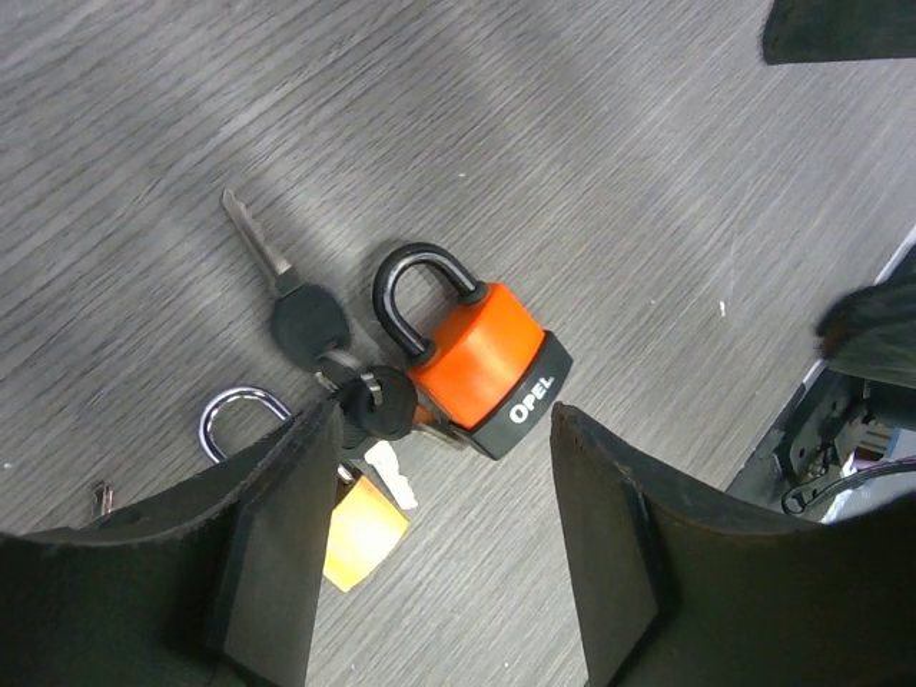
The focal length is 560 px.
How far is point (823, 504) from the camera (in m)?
0.369
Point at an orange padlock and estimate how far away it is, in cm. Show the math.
Pixel: (491, 368)
Edge pixels: (383, 261), (539, 417)
Size in pixels = √((539 - 383)² + (417 - 261)²) = 221 px
Actual size ≈ 7.1 cm
Depth = focal length × actual size / size in pixels = 560 × 7.1 / 221 = 18.0 cm
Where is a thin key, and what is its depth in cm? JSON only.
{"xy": [309, 325], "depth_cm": 15.7}
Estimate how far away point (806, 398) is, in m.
0.340
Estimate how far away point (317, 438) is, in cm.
12.5
